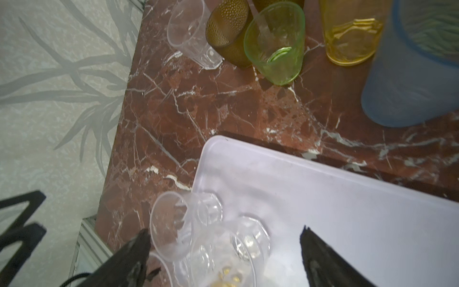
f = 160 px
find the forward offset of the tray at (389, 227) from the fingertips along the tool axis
56 mm.
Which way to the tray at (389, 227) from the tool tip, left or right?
Right.
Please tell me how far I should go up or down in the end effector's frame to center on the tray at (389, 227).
Down by 67 mm.
